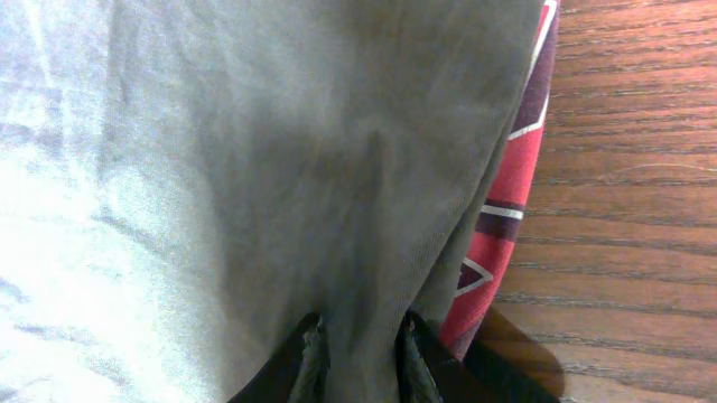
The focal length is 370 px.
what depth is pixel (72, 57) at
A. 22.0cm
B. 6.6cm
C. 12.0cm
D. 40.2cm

C

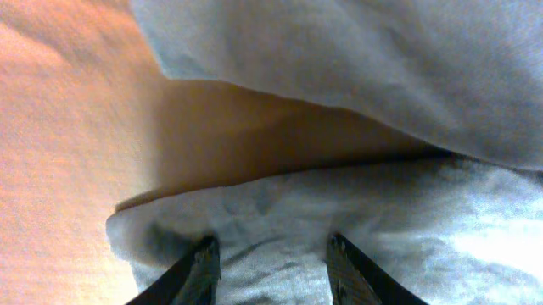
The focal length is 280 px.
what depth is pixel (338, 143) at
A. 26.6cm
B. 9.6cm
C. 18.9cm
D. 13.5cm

B

